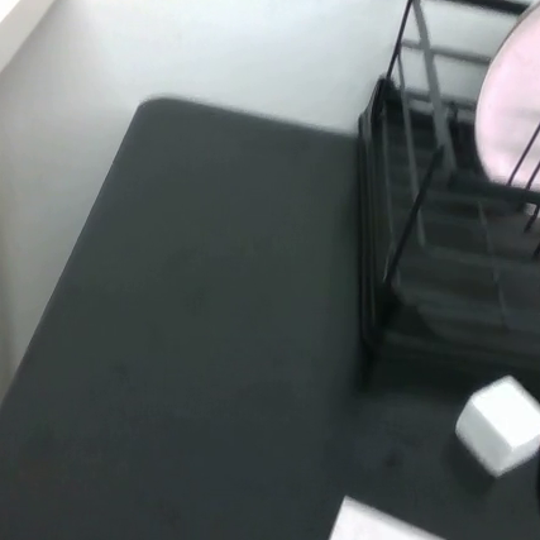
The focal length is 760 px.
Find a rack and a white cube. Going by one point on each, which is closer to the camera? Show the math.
Rack: pixel (478, 273), depth ~ 55.0 cm
White cube: pixel (501, 423), depth ~ 42.3 cm
Depths: 42.3 < 55.0
Answer: white cube
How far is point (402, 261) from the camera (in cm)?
54.5
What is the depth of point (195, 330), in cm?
47.2
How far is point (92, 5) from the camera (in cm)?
67.8
